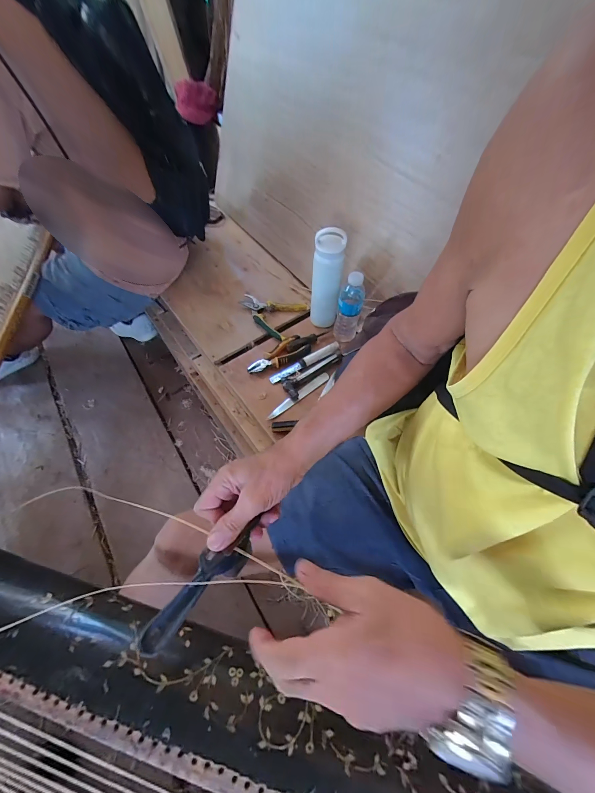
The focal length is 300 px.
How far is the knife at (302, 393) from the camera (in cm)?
65.8
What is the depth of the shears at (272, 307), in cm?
77.3
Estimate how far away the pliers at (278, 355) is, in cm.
69.8
